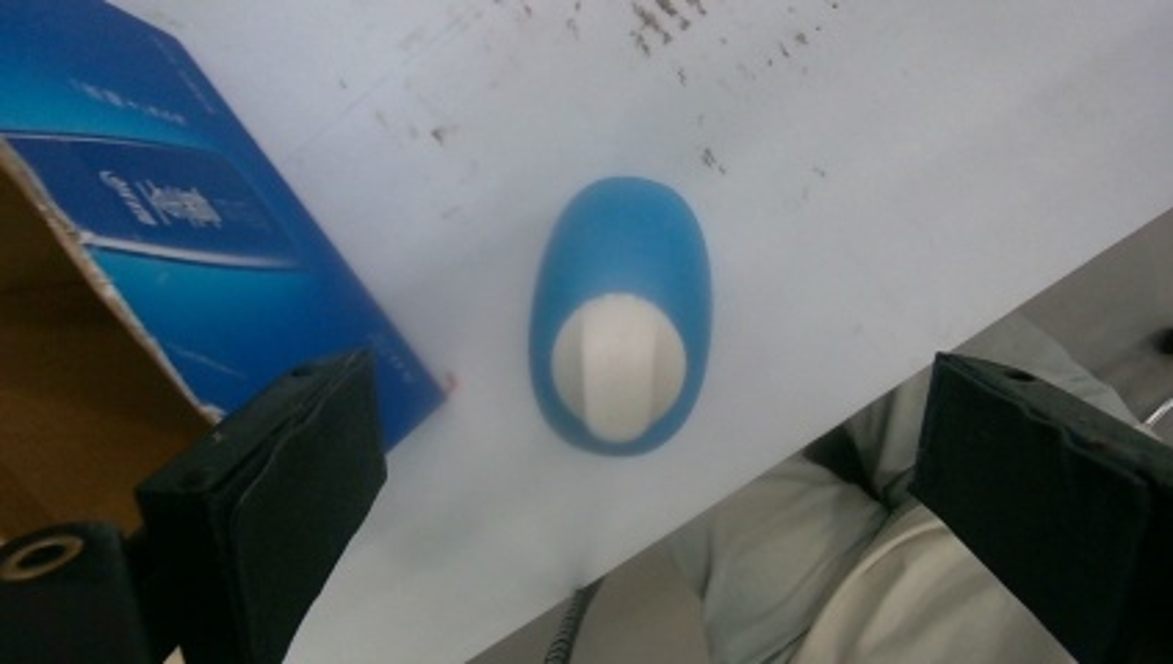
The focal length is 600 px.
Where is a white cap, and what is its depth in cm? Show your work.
Location: (621, 361)
Endpoints: (571, 316), (665, 410)
Apparent size = √((665 − 571)² + (410 − 316)²) = 133 px
True size ≈ 3.2 cm
Distance = focal length × true size ÷ apparent size = 600 × 3.2 ÷ 133 = 14.4 cm
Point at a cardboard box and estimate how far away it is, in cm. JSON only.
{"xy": [164, 208], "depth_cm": 22.0}
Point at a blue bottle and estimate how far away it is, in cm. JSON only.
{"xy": [621, 325], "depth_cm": 14.1}
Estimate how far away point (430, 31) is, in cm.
31.6
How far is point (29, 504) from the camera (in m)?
0.21
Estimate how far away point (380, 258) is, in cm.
33.5
